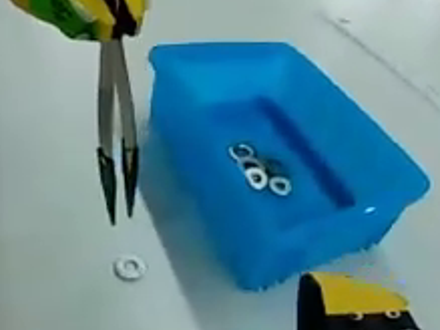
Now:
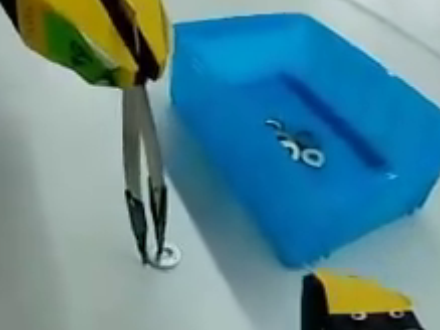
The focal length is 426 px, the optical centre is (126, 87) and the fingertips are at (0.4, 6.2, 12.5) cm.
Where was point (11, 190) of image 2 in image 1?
out of view
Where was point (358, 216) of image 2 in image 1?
[317, 247]
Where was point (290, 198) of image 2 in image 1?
[253, 224]
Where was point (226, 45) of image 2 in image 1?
[205, 69]
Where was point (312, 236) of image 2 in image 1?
[271, 263]
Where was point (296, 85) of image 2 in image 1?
[271, 111]
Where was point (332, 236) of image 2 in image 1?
[290, 264]
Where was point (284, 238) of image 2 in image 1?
[244, 263]
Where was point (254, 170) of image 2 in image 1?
[221, 193]
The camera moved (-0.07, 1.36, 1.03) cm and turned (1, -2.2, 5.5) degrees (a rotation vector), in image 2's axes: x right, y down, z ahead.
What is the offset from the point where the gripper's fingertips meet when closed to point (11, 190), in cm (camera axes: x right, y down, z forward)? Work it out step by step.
Same point in image 1: out of view, so can't triangulate
Depth by eye ~ 21.7 cm
Right of the camera ~ -6.2 cm
Down from the camera ~ 5.5 cm
From the fingertips = (right, down, depth) - fingertips = (-6.2, 5.5, 21.7) - (0.4, 6.2, 12.5) = (-6.6, -0.7, 9.2) cm
Between the fingers? no
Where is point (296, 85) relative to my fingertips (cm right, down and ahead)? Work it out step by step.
Same point in image 1: (271, 111)
Lens distortion: significant, but it mostly cancels in the depth
Without the rotation = (271, 111) rotated by (-1, 2.2, -5.5) degrees = (292, 104)
Parallax in y = 104 - 85 = 19 px
Pixels from centre = 104 - 87 = 17 px
Depth = (focal length * move down - pixels from centre * move ahead) / parallax = (426 * 1.36 - 17 * 1.03) / 19 = (579.36 - 17.51) / 19 = 561.85 / 19 = 29.6 cm
Right of the camera ~ 12.5 cm
Down from the camera ~ -0.1 cm
From the fingertips = (right, down, depth) - fingertips = (12.5, -0.1, 29.6) - (0.4, 6.2, 12.5) = (12.1, -6.3, 17.1) cm
Between the fingers? no
